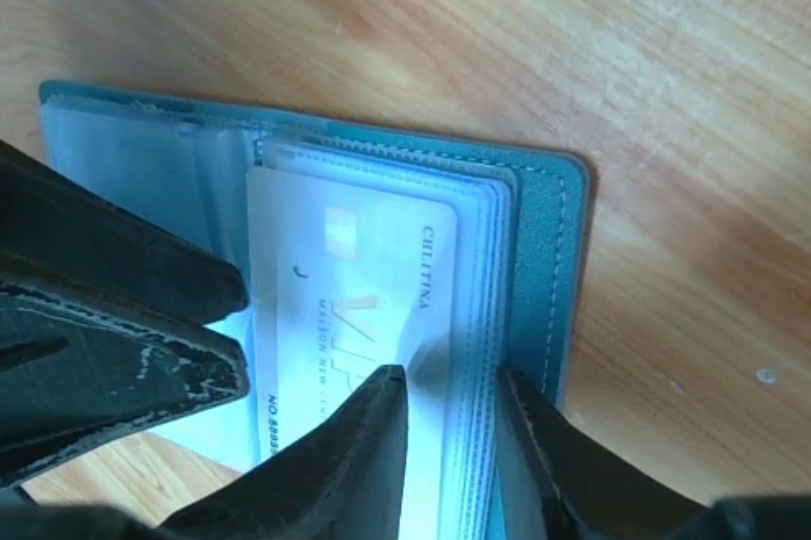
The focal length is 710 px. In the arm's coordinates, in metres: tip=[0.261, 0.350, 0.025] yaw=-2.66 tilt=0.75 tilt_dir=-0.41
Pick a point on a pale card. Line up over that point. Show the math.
Pale card: at (344, 298)
Spot straight below the gripper: (436, 380)
Gap right in the image ~ -0.023 m
Gap up in the image ~ 0.015 m
Image right, in the arm's axes = (cos(yaw), sin(yaw)) = (cos(-2.66), sin(-2.66)) = (-0.886, -0.463)
Image up, in the arm's axes = (-sin(yaw), cos(yaw)) = (0.463, -0.886)
Move = gap right * image right + gap up * image up = -0.023 * (-0.886, -0.463) + 0.015 * (0.463, -0.886) = (0.027, -0.003) m
Target = tip + move = (0.261, 0.350) + (0.027, -0.003) = (0.288, 0.347) m
Length of the move = sqrt(0.027**2 + (-0.003)**2) = 0.027 m
Lined up before the move (within 0.02 m)? 0.027 >= 0.02, so no
